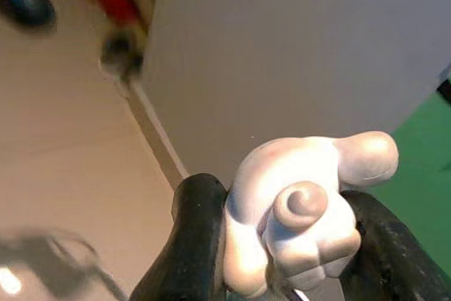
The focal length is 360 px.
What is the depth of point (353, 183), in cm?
8.7
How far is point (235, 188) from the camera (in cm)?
8.8
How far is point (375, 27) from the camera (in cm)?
46.8
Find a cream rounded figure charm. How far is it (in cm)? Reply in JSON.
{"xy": [289, 219], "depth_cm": 7.6}
